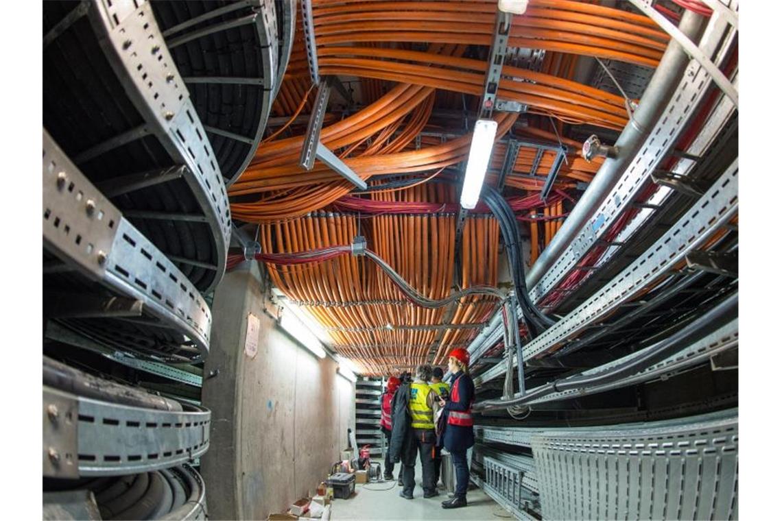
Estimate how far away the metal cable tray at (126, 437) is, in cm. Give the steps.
Endpoints: (43, 431), (208, 434)
Actual span ≈ 25.8 cm
Apparent span = √((208 − 43)² + (434 − 431)²) = 165 px
Focal length ≈ 480 px
Distance = focal length × actual span / apparent span = 480 × 25.8 / 165 = 75.1 cm
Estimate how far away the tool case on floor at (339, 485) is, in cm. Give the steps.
Endpoints: (326, 483), (355, 483)
Actual span ≈ 27.7 cm
Apparent span = 355 − 326 = 29 px
Distance = focal length × actual span / apparent span = 480 × 27.7 / 29 = 458.5 cm
